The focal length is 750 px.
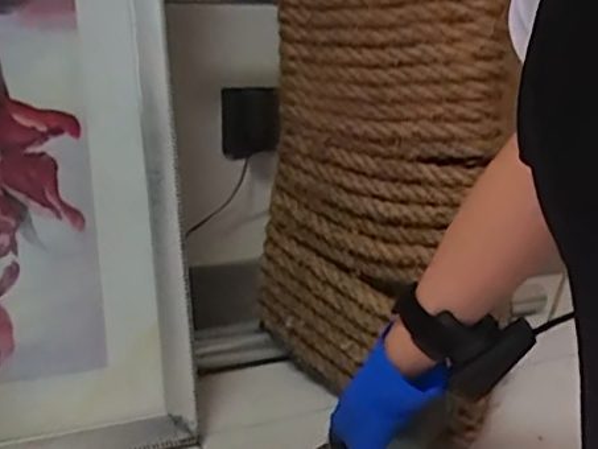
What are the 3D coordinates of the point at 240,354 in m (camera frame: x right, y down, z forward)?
(-0.069, 0.154, 0.888)

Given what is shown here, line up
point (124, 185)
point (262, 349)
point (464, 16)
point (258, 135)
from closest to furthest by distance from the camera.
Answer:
point (464, 16), point (124, 185), point (262, 349), point (258, 135)

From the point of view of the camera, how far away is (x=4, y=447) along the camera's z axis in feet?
2.164

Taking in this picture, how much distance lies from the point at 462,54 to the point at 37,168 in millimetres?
384

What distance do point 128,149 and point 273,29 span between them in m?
0.408

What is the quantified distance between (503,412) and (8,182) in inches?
20.36

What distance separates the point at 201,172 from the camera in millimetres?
982

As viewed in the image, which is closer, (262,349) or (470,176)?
(470,176)

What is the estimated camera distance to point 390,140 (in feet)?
2.395

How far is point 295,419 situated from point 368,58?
1.228 ft

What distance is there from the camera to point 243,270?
3.573 ft

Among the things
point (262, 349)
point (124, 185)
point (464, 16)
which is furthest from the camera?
point (262, 349)

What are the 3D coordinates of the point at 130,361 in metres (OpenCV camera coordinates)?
(-0.163, 0.132, 0.723)

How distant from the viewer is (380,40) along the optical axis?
0.743 metres

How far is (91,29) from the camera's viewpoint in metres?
0.702

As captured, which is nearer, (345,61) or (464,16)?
(464,16)

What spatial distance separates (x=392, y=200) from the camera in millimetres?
726

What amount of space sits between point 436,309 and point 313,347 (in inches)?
13.27

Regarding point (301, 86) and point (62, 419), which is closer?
point (62, 419)

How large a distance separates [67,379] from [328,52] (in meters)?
0.412

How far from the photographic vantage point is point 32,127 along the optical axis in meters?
0.674

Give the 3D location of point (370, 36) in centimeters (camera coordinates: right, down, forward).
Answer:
(7.1, -18.8, 75.1)

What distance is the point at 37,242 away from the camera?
68.4cm
